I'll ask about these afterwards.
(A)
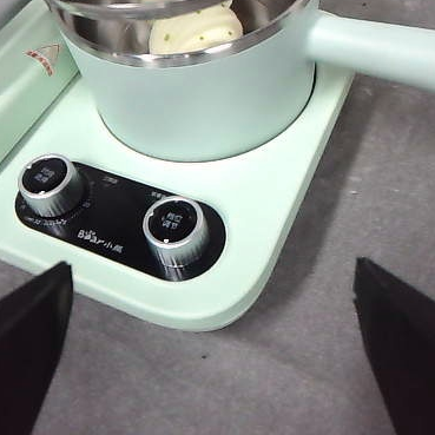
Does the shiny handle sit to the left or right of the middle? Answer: right
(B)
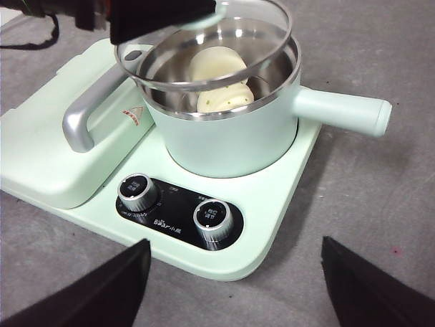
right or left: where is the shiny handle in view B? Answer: right
